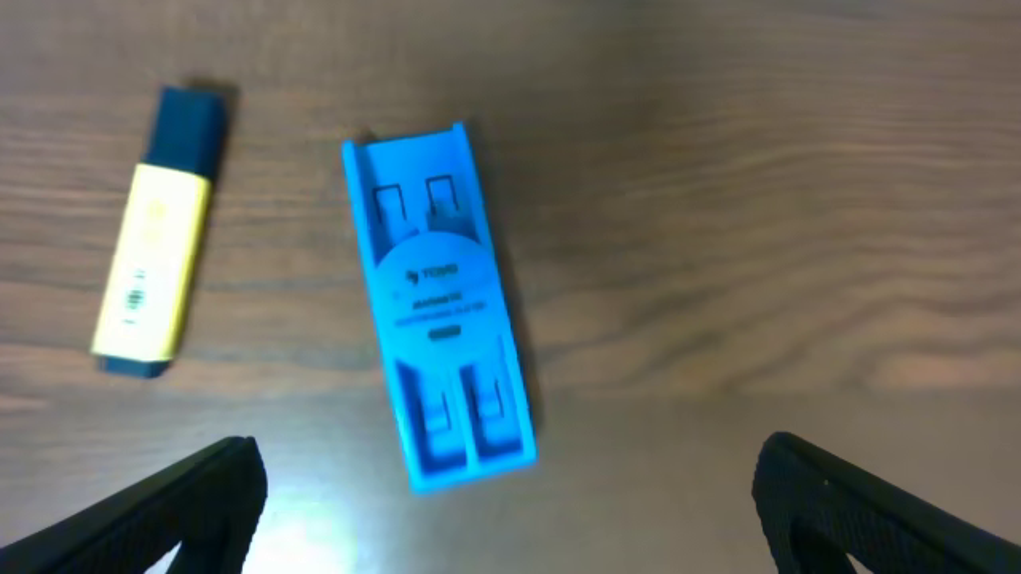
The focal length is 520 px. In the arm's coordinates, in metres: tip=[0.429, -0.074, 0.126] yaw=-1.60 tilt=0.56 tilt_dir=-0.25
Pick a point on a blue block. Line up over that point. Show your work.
Blue block: at (449, 351)
Spot straight below the gripper: (468, 406)
Gap right in the image: about -0.008 m
Gap up in the image: about 0.022 m
Image right, in the arm's axes = (cos(yaw), sin(yaw)) = (cos(-1.60), sin(-1.60)) = (-0.029, -1.000)
Image up, in the arm's axes = (-sin(yaw), cos(yaw)) = (1.000, -0.029)
Move = gap right * image right + gap up * image up = -0.008 * (-0.029, -1.000) + 0.022 * (1.000, -0.029) = (0.022, 0.007) m
Goal = tip + move = (0.429, -0.074) + (0.022, 0.007) = (0.451, -0.067) m
Length of the move = sqrt(0.022^2 + 0.007^2) = 0.023 m
Lined up already (within 0.02 m)? 0.023 >= 0.02, so no
